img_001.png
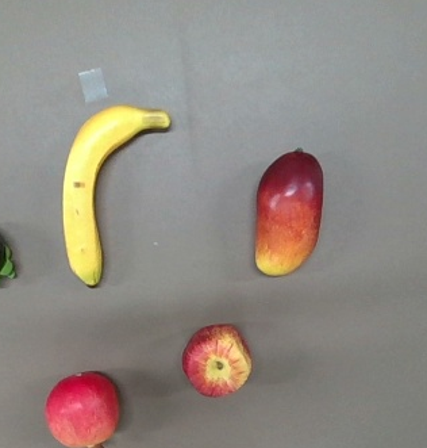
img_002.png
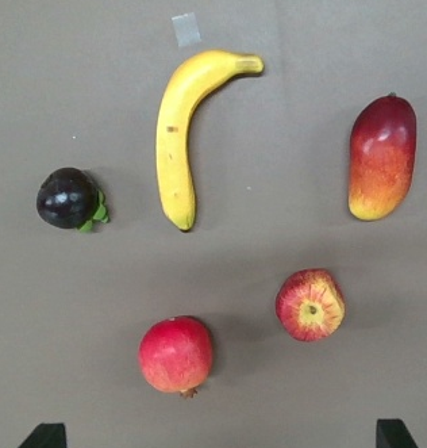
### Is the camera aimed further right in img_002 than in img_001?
no

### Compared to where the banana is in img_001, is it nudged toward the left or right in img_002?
right

